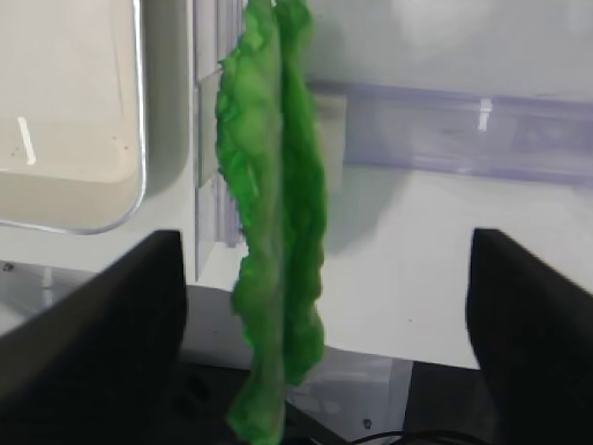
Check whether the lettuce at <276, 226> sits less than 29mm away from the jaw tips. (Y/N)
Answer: Y
